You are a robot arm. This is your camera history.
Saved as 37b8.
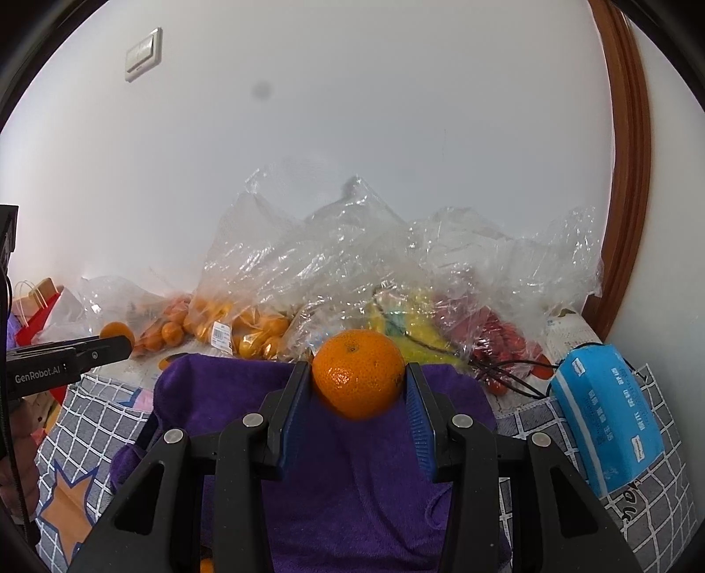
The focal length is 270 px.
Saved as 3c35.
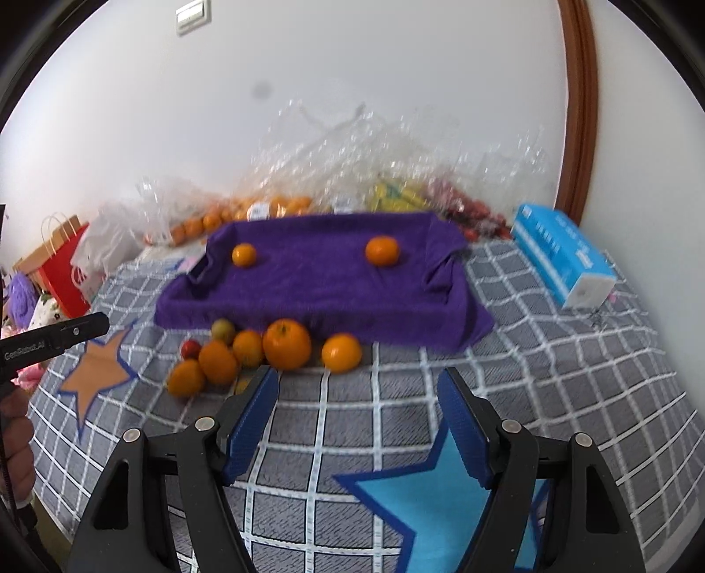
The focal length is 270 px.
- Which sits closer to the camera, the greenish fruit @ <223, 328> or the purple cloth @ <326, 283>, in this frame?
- the greenish fruit
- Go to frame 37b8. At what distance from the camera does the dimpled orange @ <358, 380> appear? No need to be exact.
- approx. 10 centimeters
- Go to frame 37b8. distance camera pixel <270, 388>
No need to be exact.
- approx. 29 centimeters
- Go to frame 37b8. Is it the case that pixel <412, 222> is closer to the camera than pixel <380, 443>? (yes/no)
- no
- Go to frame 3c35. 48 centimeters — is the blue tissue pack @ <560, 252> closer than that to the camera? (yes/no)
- yes
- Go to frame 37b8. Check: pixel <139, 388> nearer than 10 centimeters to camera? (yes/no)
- no
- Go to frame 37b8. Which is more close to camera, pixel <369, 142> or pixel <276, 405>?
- pixel <276, 405>
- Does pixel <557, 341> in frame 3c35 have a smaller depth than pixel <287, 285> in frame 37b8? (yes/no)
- yes
